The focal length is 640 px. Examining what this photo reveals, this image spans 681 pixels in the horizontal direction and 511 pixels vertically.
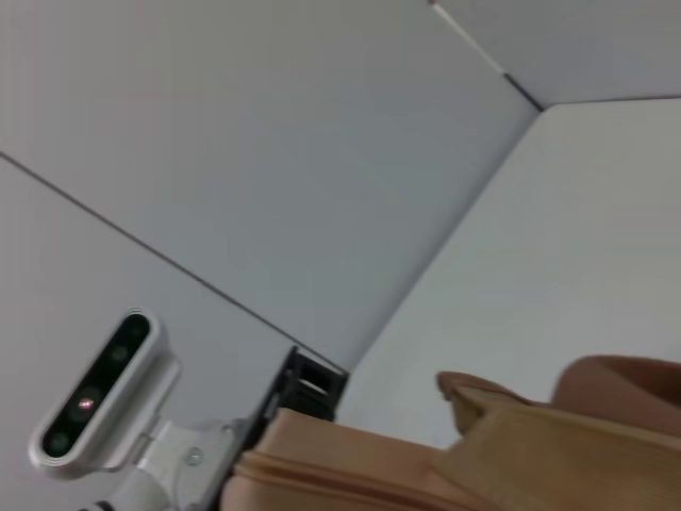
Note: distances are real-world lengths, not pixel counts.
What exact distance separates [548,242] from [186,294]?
0.38m

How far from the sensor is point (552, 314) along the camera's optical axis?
1.767 feet

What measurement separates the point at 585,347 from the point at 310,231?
13.64 inches

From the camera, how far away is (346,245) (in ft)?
2.47

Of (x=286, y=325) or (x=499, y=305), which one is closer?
(x=499, y=305)

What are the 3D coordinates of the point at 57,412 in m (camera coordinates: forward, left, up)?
(0.330, 0.147, -0.079)

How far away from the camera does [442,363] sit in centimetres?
63.1

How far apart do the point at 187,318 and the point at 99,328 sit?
90 millimetres

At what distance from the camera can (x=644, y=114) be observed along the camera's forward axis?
1.947 feet

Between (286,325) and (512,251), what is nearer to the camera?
(512,251)

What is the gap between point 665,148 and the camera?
542 millimetres

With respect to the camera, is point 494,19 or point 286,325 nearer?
point 494,19

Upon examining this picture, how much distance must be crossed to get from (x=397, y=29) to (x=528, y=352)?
38.8cm

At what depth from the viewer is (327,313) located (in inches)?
30.11

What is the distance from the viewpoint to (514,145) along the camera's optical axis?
0.78 metres

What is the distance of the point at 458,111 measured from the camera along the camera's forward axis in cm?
75.8

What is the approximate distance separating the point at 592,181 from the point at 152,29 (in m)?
0.45

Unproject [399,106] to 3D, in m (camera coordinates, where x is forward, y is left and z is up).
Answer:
(0.736, -0.059, 0.171)

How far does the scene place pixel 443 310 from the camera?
0.68 m

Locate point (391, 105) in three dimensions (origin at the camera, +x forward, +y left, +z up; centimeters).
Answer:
(73.2, -4.9, 17.2)

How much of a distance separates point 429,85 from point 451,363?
0.32 metres
